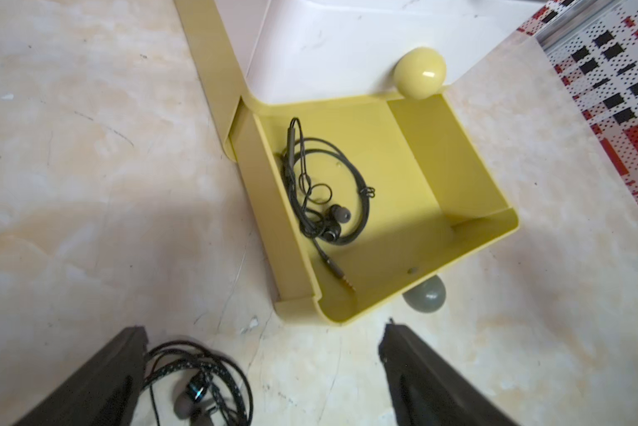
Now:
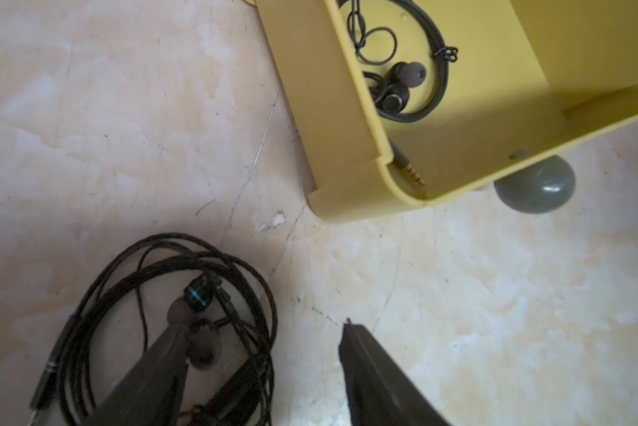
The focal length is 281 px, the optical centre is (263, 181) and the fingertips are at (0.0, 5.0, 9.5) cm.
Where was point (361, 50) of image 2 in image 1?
[309, 196]
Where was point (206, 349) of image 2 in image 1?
out of view
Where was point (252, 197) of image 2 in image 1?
[234, 307]
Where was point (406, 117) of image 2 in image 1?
[342, 239]
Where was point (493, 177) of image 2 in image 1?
[393, 295]
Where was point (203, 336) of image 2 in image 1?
[200, 423]
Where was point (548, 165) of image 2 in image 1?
[429, 281]
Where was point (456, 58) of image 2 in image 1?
[374, 195]
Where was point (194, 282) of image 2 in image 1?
[193, 379]
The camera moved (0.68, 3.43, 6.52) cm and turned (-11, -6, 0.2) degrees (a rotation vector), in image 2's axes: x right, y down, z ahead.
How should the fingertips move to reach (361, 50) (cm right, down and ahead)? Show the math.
Same point in image 1: (309, 196)
Lens distortion: small, but non-square pixels can throw off triangulation
Depth ≈ 16.3 cm
Right of the camera ≈ 5.7 cm
Down from the camera ≈ -7.1 cm
Offset = (right, down, depth) - fingertips = (5.7, -7.1, 16.3) - (0.0, 5.0, 9.5) = (5.7, -12.1, 6.8) cm
Between the fingers? no
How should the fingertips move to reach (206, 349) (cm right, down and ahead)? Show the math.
Same point in image 1: out of view, so can't triangulate
Depth ≈ 10.1 cm
Right of the camera ≈ -2.1 cm
Down from the camera ≈ 5.7 cm
Offset = (right, down, depth) - fingertips = (-2.1, 5.7, 10.1) - (0.0, 5.0, 9.5) = (-2.1, 0.7, 0.6) cm
Between the fingers? maybe
